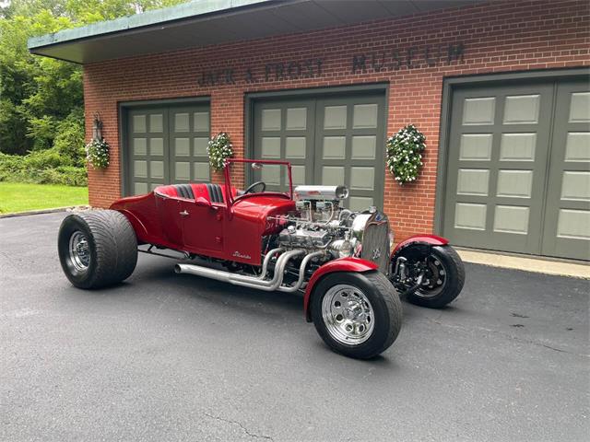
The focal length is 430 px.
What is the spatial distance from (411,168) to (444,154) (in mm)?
600

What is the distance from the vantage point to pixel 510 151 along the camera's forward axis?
21.8 ft

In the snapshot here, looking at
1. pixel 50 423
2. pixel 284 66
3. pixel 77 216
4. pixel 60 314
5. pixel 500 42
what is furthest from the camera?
pixel 284 66

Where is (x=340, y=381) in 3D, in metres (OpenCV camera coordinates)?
(0.32, 1.12, 3.02)

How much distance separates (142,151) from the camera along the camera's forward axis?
1068 centimetres

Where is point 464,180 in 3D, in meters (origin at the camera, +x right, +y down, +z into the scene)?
(2.74, -0.65, 7.03)

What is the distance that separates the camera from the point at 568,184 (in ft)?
20.7

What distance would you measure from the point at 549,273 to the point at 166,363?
201 inches

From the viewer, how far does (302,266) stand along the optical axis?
156 inches

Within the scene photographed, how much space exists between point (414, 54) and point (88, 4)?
30316mm

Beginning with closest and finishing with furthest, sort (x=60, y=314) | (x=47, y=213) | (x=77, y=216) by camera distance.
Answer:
(x=60, y=314), (x=77, y=216), (x=47, y=213)

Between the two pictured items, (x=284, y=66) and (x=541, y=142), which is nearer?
(x=541, y=142)

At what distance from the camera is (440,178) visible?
704 cm

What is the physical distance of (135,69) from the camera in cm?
1018

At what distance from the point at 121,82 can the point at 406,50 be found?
6.90m

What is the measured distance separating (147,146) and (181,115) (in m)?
1.34

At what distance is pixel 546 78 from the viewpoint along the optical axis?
6242mm

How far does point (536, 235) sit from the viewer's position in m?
6.55

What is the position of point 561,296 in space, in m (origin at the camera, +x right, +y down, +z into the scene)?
(3.06, 0.87, 4.98)

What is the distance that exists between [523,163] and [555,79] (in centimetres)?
124

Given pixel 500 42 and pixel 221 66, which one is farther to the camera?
pixel 221 66

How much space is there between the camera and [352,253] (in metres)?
4.09

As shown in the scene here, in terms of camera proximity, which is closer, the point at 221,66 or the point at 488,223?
the point at 488,223
